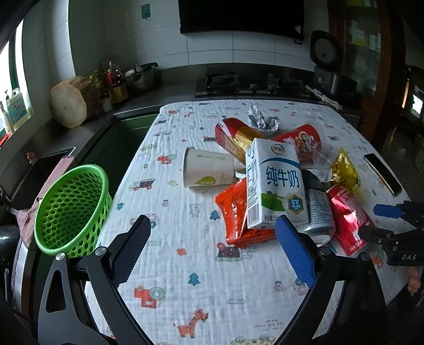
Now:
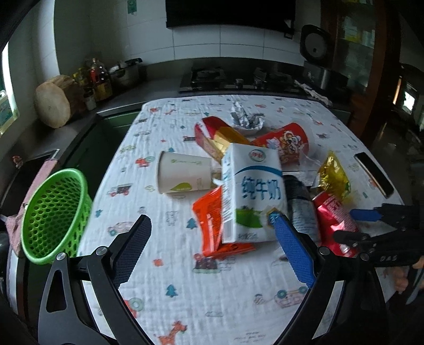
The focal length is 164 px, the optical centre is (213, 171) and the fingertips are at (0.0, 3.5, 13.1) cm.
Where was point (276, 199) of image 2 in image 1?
[295, 187]
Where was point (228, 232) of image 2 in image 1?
[254, 216]
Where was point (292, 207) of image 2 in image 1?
[309, 196]
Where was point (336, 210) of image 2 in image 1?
[348, 200]
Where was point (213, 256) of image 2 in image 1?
[235, 245]
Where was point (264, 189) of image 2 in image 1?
[285, 178]
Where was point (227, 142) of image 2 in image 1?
[247, 140]
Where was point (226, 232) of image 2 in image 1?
[253, 215]
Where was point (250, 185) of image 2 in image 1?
[272, 173]
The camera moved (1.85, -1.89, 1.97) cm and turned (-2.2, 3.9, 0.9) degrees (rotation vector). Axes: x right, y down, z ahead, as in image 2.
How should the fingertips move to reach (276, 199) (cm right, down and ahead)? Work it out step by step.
Same point in image 1: (295, 187)
Lens distortion: small
Corrected for the turn = (295, 187) rotated by (2.2, -3.9, -0.9) degrees = (281, 179)
Disparity in y = 179 − 199 = -20 px
Pixels from centre = 179 − 171 = 8 px
Depth = (focal length × move down − pixels from centre × move ahead) / disparity = (164 × (-1.89) − 8 × 1.97) / (-20) = (-309.96 − 15.76) / (-20) = -325.72 / (-20) = 16.3 cm
Right of the camera ≈ 6.7 cm
Down from the camera ≈ 3.0 cm
Offset = (right, down, depth) − fingertips = (6.7, 3.0, 16.3) − (0.0, 3.5, 13.1) = (6.7, -0.5, 3.2) cm
Between the fingers? no
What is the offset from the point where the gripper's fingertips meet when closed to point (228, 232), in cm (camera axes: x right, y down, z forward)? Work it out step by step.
Same point in image 1: (254, 216)
Lens distortion: small
Corrected for the turn = (254, 216) rotated by (2.2, -3.9, -0.9) degrees = (243, 208)
Disparity in y = 208 − 232 = -24 px
Pixels from centre = 208 − 171 = 37 px
Depth = (focal length × move down − pixels from centre × move ahead) / disparity = (164 × (-1.89) − 37 × 1.97) / (-24) = (-309.96 − 72.89) / (-24) = -382.85 / (-24) = 16.0 cm
Right of the camera ≈ 1.6 cm
Down from the camera ≈ 6.3 cm
Offset = (right, down, depth) − fingertips = (1.6, 6.3, 16.0) − (0.0, 3.5, 13.1) = (1.6, 2.8, 2.9) cm
Between the fingers? no
